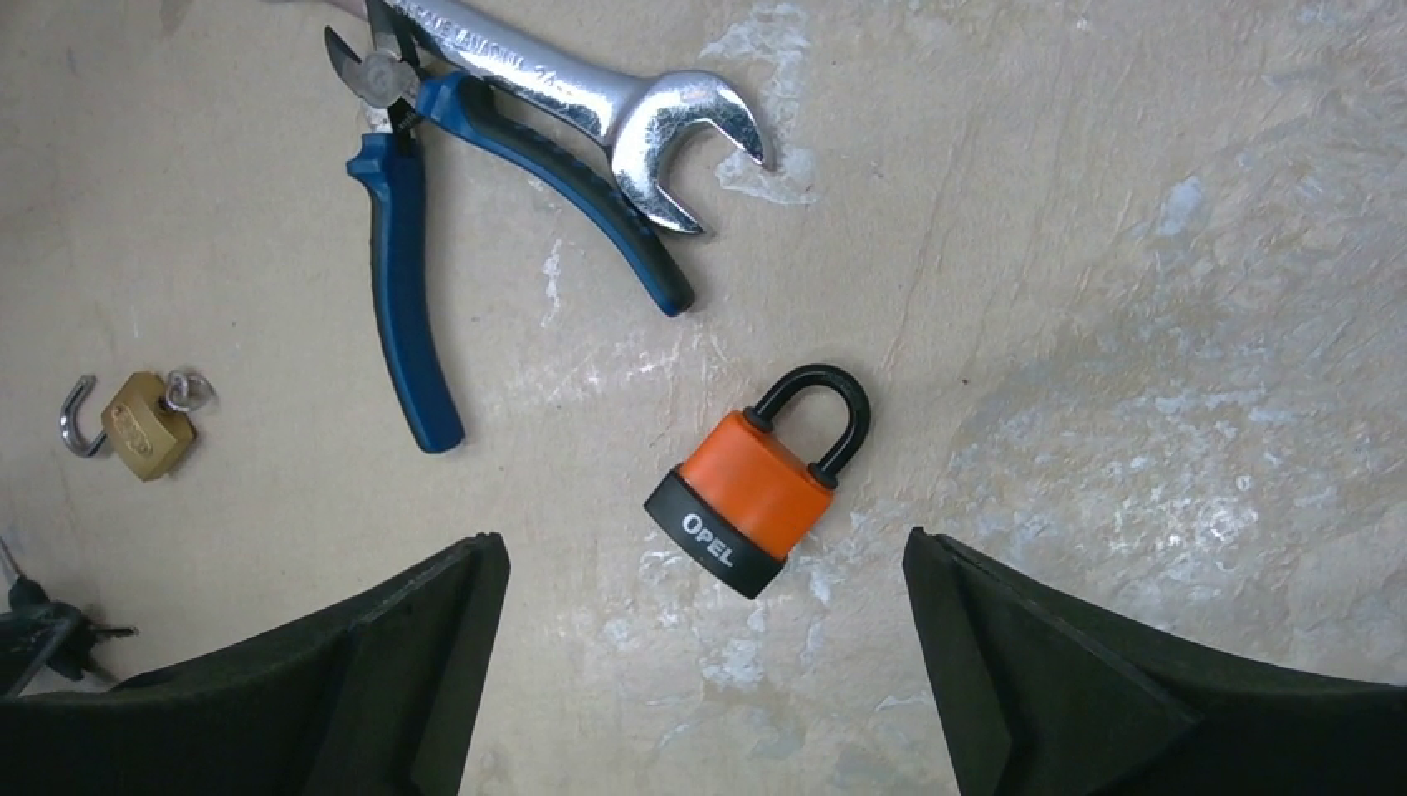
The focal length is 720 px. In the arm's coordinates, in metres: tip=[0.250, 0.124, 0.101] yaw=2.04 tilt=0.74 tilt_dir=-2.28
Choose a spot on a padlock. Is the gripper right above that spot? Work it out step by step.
Padlock: at (740, 501)
Where the gripper would land: (787, 464)
Error right in the picture ≈ -0.014 m
Error up in the picture ≈ -0.012 m
Picture right, in the arm's axes = (cos(yaw), sin(yaw)) = (cos(2.04), sin(2.04)) = (-0.452, 0.892)
Picture up, in the arm's axes = (-sin(yaw), cos(yaw)) = (-0.892, -0.452)
Move = error right · picture right + error up · picture up = -0.014 · (-0.452, 0.892) + (-0.012) · (-0.892, -0.452) = (0.017, -0.007) m
New position = tip + move = (0.250, 0.124) + (0.017, -0.007) = (0.267, 0.117) m
Length of the move = √(0.017² + (-0.007)²) = 0.018 m
Lined up (within 0.02 m)? 0.018 < 0.02, so yes
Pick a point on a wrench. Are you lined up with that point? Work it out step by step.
Wrench: at (637, 115)
Where the gripper would land: (787, 464)
Error right in the picture ≈ -0.050 m
Error up in the picture ≈ 0.105 m
Picture right, in the arm's axes = (cos(yaw), sin(yaw)) = (cos(2.04), sin(2.04)) = (-0.452, 0.892)
Picture up, in the arm's axes = (-sin(yaw), cos(yaw)) = (-0.892, -0.452)
Move = error right · picture right + error up · picture up = -0.050 · (-0.452, 0.892) + 0.105 · (-0.892, -0.452) = (-0.071, -0.092) m
New position = tip + move = (0.250, 0.124) + (-0.071, -0.092) = (0.179, 0.032) m
Length of the move = √((-0.071)² + (-0.092)²) = 0.116 m
Lined up (within 0.02 m)? 0.116 ≥ 0.02, so no
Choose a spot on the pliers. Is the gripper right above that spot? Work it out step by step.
Pliers: at (407, 98)
Where the gripper would land: (787, 464)
Error right in the picture ≈ -0.127 m
Error up in the picture ≈ 0.114 m
Picture right, in the arm's axes = (cos(yaw), sin(yaw)) = (cos(2.04), sin(2.04)) = (-0.452, 0.892)
Picture up, in the arm's axes = (-sin(yaw), cos(yaw)) = (-0.892, -0.452)
Move = error right · picture right + error up · picture up = -0.127 · (-0.452, 0.892) + 0.114 · (-0.892, -0.452) = (-0.044, -0.165) m
New position = tip + move = (0.250, 0.124) + (-0.044, -0.165) = (0.206, -0.041) m
Length of the move = √((-0.044)² + (-0.165)²) = 0.171 m
Lined up (within 0.02 m)? 0.171 ≥ 0.02, so no
